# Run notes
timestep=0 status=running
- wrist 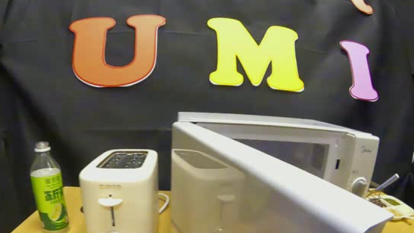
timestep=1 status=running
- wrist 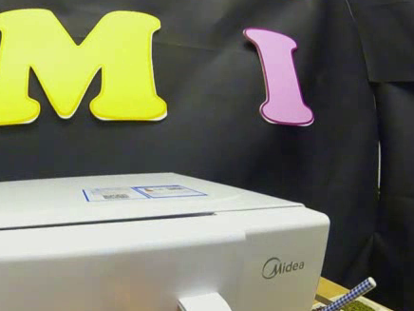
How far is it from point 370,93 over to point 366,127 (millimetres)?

142

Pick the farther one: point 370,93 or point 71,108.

point 370,93

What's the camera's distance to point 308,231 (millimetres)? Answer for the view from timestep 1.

158

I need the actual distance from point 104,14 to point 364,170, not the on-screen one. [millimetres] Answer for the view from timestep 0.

860

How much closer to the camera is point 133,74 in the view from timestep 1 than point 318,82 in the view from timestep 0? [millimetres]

280

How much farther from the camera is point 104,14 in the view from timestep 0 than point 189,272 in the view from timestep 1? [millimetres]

571

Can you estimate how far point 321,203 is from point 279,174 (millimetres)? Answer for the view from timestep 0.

41

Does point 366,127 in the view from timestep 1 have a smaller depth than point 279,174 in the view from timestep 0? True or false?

false

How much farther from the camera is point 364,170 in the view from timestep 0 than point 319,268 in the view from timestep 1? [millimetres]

238

